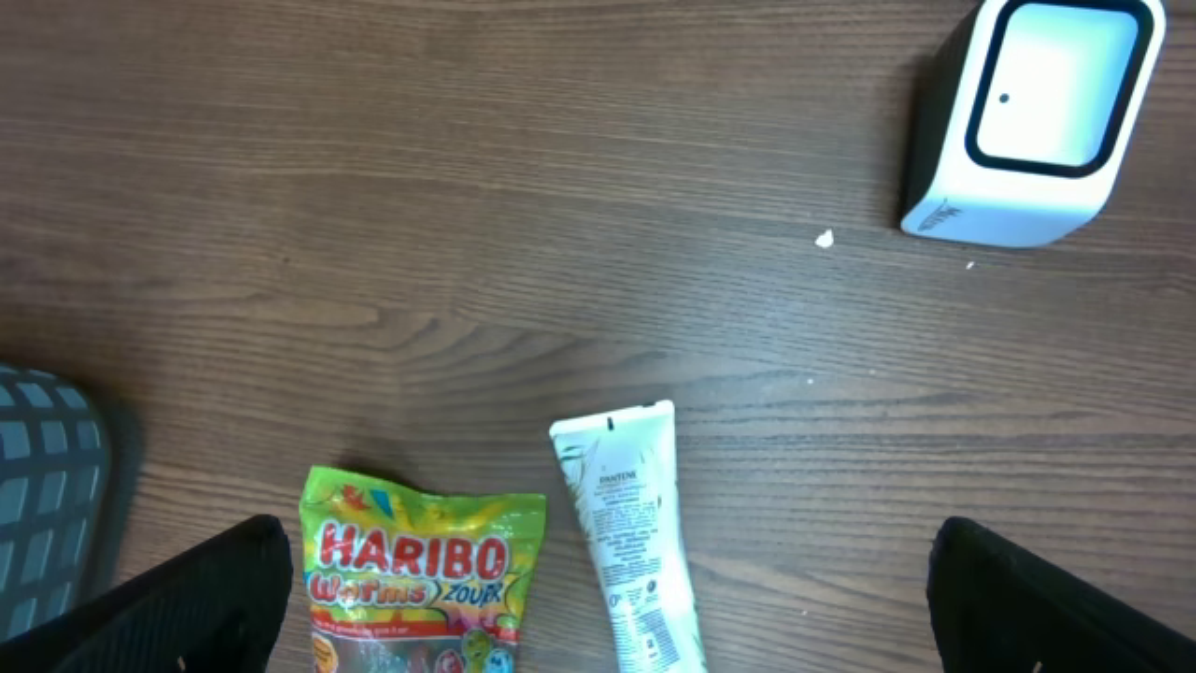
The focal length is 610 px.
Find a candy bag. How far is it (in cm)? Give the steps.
Position in the image: (417, 559)
Edge pixels: (305, 570), (533, 570)
Span in pixels = 533 - 305 = 228 px
True span ~ 12.9 cm
Distance from the camera = focal length * true span / span in pixels = 610 * 12.9 / 228 = 34.5 cm
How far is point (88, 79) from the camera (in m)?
0.42
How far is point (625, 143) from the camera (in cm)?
39.6
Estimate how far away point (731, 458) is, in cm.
37.6
